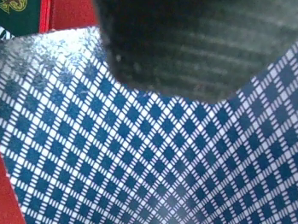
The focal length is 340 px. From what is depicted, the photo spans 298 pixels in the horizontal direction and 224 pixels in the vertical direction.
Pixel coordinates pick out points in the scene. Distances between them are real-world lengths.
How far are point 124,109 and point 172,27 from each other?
27 millimetres

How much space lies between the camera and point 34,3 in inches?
5.28

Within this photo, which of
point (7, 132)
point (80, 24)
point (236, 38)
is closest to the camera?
point (236, 38)

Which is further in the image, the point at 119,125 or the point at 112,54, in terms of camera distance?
the point at 119,125

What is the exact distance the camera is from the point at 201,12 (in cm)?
3.1

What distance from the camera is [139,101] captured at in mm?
57

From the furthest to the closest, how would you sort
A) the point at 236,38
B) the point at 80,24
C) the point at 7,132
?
the point at 80,24 → the point at 7,132 → the point at 236,38

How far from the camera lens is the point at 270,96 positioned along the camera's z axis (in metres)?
0.052

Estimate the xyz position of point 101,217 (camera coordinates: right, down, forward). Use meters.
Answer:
(-0.009, 0.020, 0.064)

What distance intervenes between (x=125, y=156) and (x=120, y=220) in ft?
0.045

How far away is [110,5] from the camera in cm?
3.2

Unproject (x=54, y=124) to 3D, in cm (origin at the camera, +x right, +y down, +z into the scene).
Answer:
(-1.6, 0.2, 5.7)

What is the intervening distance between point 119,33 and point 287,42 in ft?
0.057

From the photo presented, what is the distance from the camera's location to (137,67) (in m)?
0.036

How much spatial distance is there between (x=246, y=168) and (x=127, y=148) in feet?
0.069

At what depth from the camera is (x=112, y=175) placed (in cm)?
6.1

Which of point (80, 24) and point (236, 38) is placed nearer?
point (236, 38)

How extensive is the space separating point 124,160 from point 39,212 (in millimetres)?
19

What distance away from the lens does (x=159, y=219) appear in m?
0.064

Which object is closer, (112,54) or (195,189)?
(112,54)

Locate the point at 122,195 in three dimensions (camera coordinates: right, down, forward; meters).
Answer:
(-0.005, 0.016, 0.062)

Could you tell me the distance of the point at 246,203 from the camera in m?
0.059
